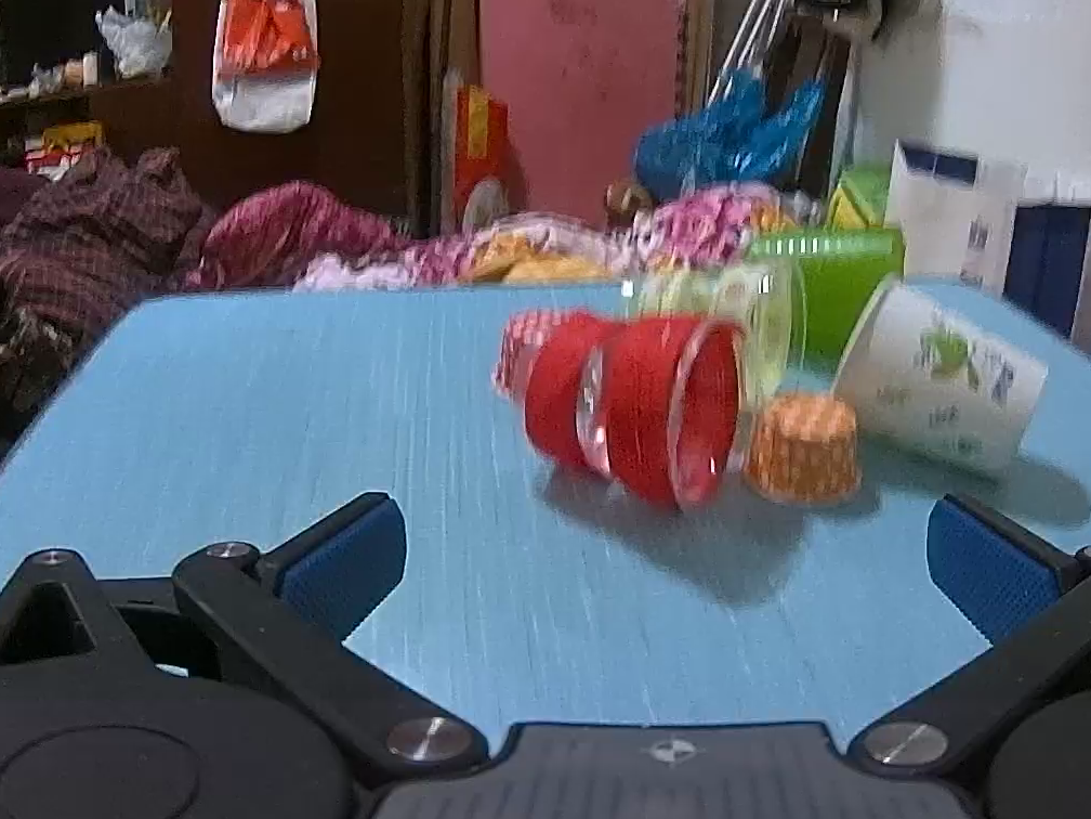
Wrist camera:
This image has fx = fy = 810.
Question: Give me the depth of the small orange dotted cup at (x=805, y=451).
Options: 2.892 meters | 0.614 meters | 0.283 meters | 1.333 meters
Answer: 0.283 meters

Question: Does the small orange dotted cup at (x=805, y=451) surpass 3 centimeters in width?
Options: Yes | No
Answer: Yes

